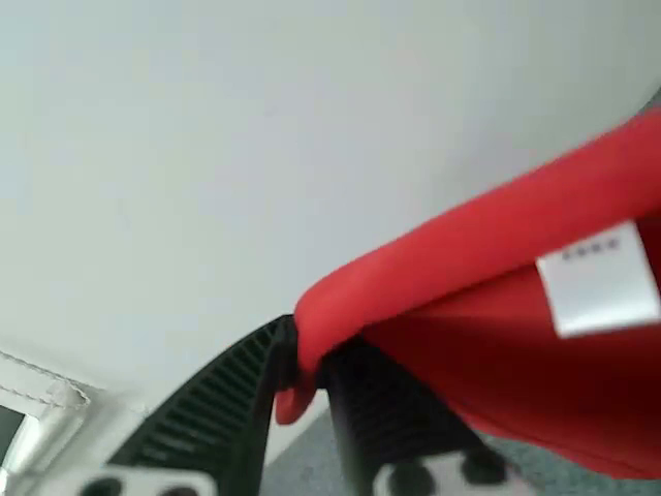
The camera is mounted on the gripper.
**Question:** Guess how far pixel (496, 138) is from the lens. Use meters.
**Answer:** 0.490

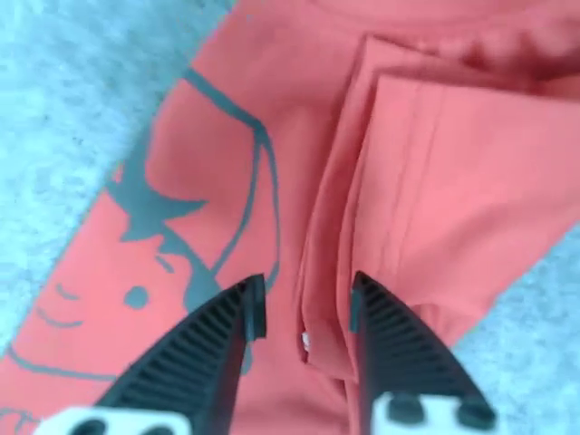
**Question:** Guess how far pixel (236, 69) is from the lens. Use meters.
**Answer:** 0.140

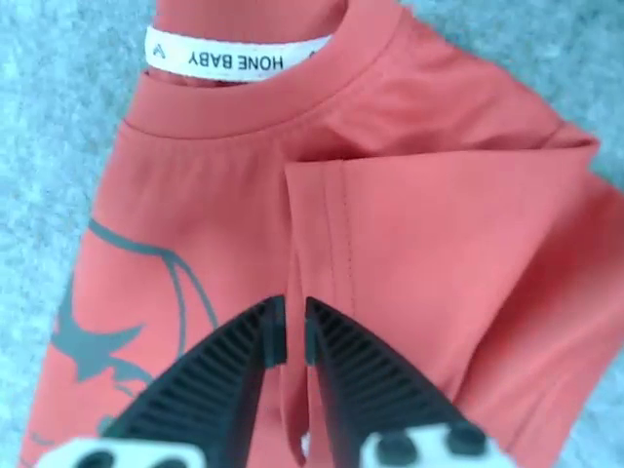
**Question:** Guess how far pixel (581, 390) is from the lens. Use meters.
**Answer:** 0.133

